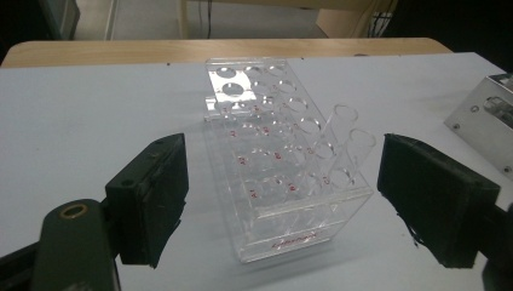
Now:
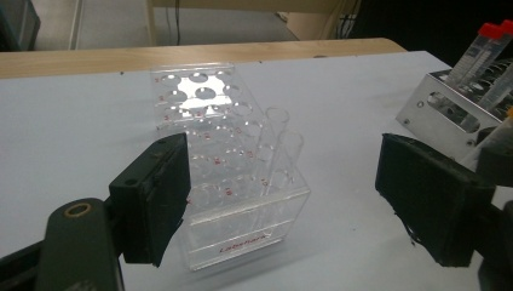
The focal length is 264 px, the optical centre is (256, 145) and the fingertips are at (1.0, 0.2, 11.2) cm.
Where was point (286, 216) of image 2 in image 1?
[342, 216]
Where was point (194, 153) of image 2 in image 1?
[252, 146]
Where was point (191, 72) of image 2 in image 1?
[245, 65]
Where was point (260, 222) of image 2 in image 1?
[317, 220]
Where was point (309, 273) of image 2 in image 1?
[358, 275]
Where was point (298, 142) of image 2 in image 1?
[369, 142]
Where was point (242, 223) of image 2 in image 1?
[300, 220]
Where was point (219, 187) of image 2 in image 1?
[280, 182]
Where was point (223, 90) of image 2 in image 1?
[276, 85]
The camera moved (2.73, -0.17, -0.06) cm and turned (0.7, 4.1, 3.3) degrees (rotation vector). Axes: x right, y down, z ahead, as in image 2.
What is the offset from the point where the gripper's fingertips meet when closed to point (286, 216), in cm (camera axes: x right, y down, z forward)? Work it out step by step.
Same point in image 1: (342, 216)
Lens distortion: small
With the camera's turn undone = (342, 216) rotated by (-0.7, -4.1, -3.3) degrees = (326, 213)
Parallax in x = 326 − 286 = 40 px
Pixels from centre = 326 − 256 = 70 px
Depth = (focal length × move right − pixels from centre × move ahead) ÷ parallax = (264 × 2.73 − 70 × (-0.06)) ÷ 40 = (720.72 − (-4.2)) ÷ 40 = 724.92 ÷ 40 = 18.1 cm
Right of the camera = (x − centre x) × depth ÷ focal length = (286 − 256) × 18.1 ÷ 264 = 2.1 cm
Down from the camera = (y − centre y) × depth ÷ focal length = (216 − 145) × 18.1 ÷ 264 = 4.9 cm
Offset = (right, down, depth) − fingertips = (2.1, 4.9, 18.1) − (1.0, 0.2, 11.2) = (1.1, 4.7, 6.9) cm
Between the fingers? no
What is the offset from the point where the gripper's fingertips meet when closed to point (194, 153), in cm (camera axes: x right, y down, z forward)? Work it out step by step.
Same point in image 1: (252, 146)
Lens distortion: small
With the camera's turn undone = (252, 146) rotated by (-0.7, -4.1, -3.3) degrees = (233, 150)
Parallax in x = 233 − 194 = 39 px
Pixels from centre = 233 − 256 = -23 px
Depth = (focal length × move right − pixels from centre × move ahead) ÷ parallax = (264 × 2.73 − (-23) × (-0.06)) ÷ 39 = (720.72 − 1.38) ÷ 39 = 719.34 ÷ 39 = 18.4 cm
Right of the camera = (x − centre x) × depth ÷ focal length = (194 − 256) × 18.4 ÷ 264 = -4.3 cm
Down from the camera = (y − centre y) × depth ÷ focal length = (153 − 145) × 18.4 ÷ 264 = 0.6 cm
Offset = (right, down, depth) − fingertips = (-4.3, 0.6, 18.4) − (1.0, 0.2, 11.2) = (-5.3, 0.4, 7.2) cm
Between the fingers? no
